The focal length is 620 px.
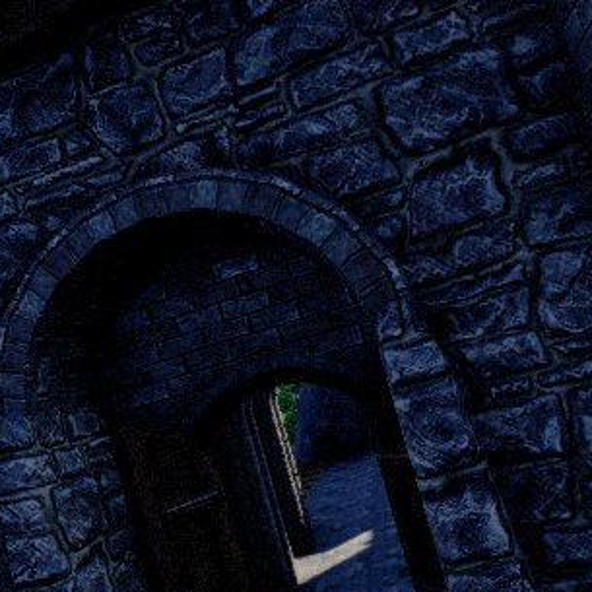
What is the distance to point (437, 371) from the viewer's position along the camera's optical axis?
4132 mm

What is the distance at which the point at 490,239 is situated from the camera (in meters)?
4.41

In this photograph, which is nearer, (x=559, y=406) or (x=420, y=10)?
(x=559, y=406)

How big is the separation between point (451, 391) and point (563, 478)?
36.1 inches

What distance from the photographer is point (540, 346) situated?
4.30 metres

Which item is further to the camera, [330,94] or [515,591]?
[330,94]

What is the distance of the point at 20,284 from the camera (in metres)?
4.76

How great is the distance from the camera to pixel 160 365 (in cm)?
595

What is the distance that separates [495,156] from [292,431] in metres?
28.3

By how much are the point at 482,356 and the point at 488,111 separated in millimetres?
1596

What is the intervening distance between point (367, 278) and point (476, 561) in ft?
6.41

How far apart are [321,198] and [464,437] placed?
1.85 metres

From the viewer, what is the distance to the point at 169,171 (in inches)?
187

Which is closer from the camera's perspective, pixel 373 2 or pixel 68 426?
pixel 373 2

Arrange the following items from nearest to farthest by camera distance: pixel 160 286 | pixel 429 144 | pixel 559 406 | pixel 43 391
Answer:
pixel 559 406
pixel 429 144
pixel 43 391
pixel 160 286

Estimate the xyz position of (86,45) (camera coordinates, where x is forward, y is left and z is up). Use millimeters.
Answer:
(4952, 1679, 1943)

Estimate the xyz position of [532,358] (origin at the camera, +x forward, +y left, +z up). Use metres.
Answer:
(4.30, -1.48, -0.44)

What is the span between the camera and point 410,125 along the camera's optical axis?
456cm

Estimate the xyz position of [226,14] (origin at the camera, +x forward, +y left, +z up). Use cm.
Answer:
(482, 56, 203)

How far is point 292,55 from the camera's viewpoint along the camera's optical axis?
186 inches

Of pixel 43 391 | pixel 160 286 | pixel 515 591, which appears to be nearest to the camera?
pixel 515 591

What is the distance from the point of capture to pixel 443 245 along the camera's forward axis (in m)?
4.45

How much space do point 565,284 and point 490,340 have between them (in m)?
0.56
